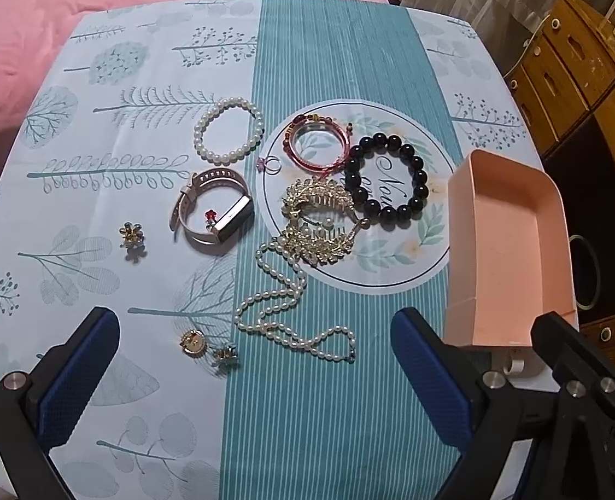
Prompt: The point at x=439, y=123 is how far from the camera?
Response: Somewhere near 14 inches.

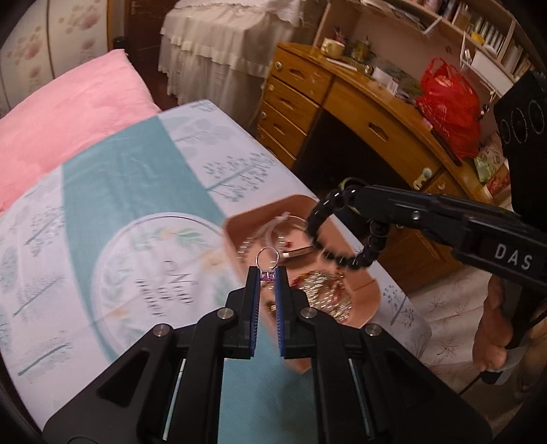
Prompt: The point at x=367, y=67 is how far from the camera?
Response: Somewhere near 29 inches.

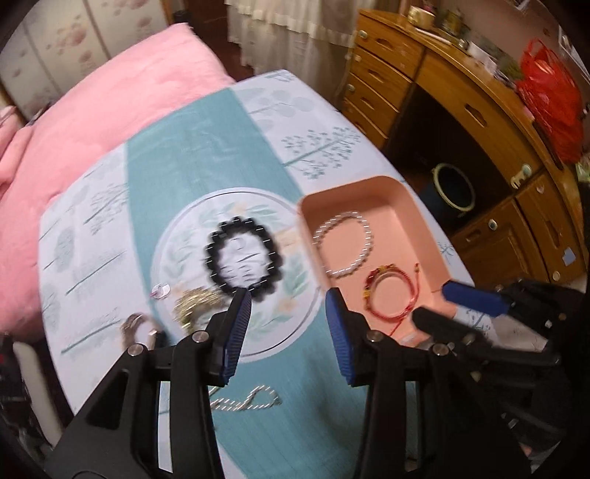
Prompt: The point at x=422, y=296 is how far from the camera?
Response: Somewhere near 9 inches.

